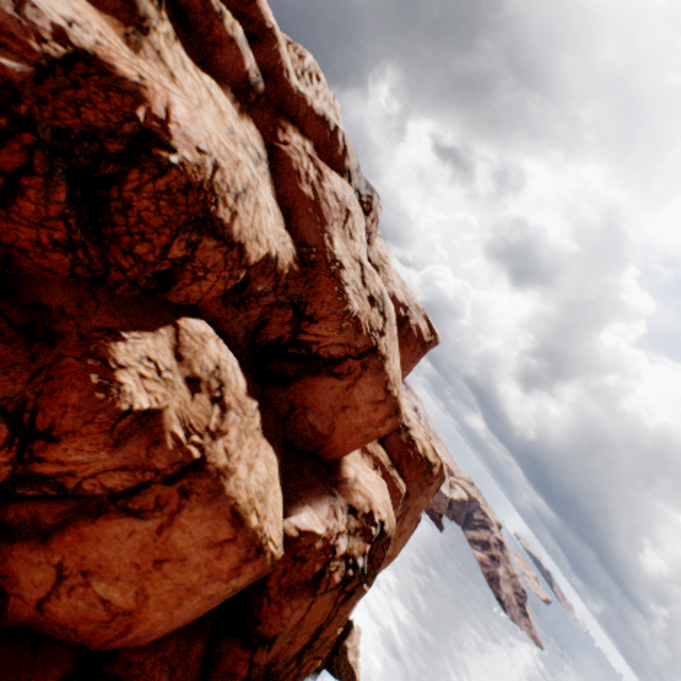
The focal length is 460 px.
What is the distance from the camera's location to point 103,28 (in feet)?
66.9

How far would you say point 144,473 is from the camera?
2056 centimetres

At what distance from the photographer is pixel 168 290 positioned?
22.4 metres

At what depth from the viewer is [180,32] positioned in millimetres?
24656

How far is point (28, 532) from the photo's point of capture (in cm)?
2141

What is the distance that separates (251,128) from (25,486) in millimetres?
22612

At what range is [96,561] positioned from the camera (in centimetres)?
2212

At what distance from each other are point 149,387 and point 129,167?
8.98 m

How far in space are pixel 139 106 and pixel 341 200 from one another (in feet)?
56.4

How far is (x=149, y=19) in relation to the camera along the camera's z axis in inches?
884

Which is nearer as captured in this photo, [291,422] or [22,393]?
[22,393]

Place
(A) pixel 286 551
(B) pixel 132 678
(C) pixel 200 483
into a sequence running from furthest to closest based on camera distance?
(A) pixel 286 551 > (B) pixel 132 678 > (C) pixel 200 483

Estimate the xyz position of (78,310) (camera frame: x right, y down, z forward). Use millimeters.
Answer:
(-10380, -1278, 19290)

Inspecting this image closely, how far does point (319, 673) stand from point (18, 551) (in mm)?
34933

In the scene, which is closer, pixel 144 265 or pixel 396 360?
pixel 144 265

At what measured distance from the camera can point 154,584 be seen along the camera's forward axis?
75.7 ft

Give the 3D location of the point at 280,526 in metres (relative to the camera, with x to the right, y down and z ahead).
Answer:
(-3.27, 10.28, 27.10)

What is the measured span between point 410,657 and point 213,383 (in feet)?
193

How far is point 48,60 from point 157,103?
3683mm

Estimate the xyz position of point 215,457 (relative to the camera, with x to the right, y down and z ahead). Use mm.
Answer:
(-5811, 5370, 22738)

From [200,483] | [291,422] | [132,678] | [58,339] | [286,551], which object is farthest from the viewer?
[291,422]

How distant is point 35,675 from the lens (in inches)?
857

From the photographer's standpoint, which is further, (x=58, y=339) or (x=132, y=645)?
(x=132, y=645)
